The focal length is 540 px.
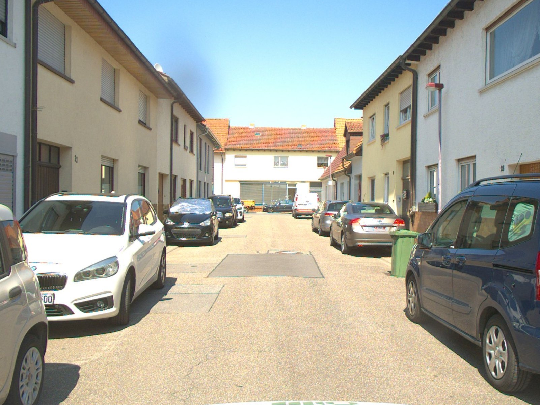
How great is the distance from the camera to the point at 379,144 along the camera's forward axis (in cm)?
2461

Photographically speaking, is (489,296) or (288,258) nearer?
(489,296)

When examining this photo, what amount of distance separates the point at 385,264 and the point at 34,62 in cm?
884

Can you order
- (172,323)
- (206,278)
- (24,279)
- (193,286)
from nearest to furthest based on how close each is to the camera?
(24,279) → (172,323) → (193,286) → (206,278)

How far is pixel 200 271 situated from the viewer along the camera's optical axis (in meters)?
11.5

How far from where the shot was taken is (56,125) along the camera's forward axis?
1224cm

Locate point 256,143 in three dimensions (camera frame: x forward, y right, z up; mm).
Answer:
(60326, -1461, 6262)

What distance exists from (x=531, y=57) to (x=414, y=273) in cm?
571

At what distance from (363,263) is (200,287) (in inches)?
199

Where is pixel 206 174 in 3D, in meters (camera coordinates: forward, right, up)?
(42.29, -4.90, 2.02)

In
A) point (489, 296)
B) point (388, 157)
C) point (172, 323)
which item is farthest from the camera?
point (388, 157)

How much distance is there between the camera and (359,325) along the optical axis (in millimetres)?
6570

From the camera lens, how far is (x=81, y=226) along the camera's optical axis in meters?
8.43

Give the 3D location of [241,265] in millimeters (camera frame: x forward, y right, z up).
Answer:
(12363, -639, -1350)

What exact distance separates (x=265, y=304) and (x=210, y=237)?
10071mm

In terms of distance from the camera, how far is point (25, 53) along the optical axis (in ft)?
34.6

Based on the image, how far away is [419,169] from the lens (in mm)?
18198

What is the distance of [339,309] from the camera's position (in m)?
7.53

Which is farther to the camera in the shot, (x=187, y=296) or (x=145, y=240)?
(x=187, y=296)

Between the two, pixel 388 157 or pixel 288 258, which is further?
pixel 388 157

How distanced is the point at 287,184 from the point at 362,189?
1216 inches

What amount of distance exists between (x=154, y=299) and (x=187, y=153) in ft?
78.5

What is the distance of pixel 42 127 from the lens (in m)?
11.4
